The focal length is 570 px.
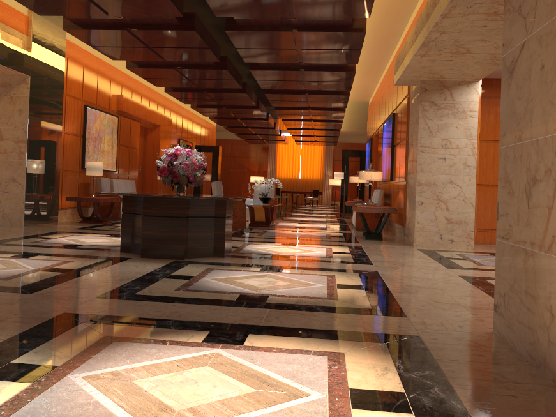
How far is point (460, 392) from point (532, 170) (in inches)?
50.8

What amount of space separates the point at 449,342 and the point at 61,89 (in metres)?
10.1

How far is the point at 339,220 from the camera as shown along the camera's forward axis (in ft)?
54.4

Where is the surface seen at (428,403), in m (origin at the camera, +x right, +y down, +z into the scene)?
(0.63, 0.81, 2.42)

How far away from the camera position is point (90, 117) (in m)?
12.8

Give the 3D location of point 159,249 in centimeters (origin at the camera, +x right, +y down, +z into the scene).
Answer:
(-137, 47, 658)

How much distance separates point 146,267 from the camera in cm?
589

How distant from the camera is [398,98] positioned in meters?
11.6

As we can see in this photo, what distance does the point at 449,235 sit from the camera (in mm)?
9284

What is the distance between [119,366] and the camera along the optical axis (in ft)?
8.91

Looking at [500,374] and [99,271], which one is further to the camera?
[99,271]

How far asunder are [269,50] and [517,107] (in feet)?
22.9

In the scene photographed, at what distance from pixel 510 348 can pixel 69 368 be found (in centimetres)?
242

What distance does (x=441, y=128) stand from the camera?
923 centimetres

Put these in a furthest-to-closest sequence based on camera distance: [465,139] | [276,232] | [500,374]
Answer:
[276,232], [465,139], [500,374]

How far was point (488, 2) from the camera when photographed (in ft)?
17.7

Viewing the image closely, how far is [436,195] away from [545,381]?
6.71m

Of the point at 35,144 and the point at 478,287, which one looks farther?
the point at 35,144

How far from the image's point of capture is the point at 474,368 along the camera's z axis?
293cm

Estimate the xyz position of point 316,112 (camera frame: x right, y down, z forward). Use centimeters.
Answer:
(120, -300, 1761)

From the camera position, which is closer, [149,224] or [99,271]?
[99,271]

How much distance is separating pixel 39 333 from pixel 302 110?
14.7 m

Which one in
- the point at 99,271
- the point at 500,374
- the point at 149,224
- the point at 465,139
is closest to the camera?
the point at 500,374
